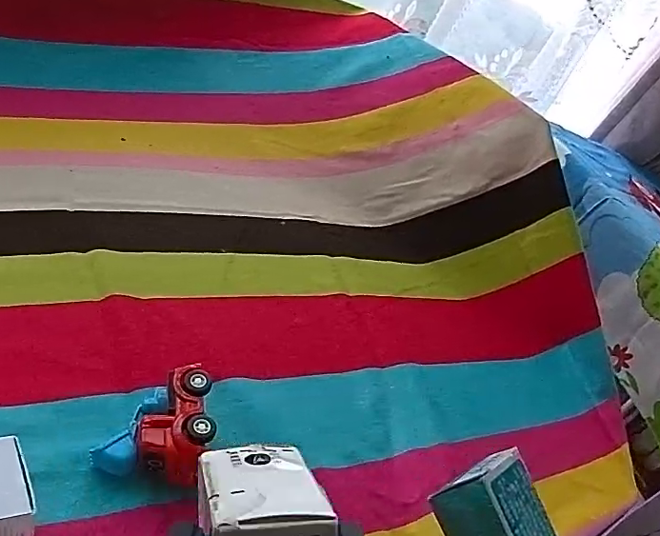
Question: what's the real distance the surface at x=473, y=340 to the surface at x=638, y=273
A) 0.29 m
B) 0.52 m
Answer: A)

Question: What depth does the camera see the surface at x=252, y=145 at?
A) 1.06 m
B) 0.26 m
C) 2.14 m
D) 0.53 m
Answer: D)

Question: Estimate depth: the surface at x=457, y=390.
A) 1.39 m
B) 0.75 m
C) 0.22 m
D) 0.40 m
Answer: D)

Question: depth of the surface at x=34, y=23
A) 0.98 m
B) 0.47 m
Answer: B)

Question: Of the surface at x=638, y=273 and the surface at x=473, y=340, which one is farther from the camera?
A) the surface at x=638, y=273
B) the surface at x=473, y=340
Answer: A)

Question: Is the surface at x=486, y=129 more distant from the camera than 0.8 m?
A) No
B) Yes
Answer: A)

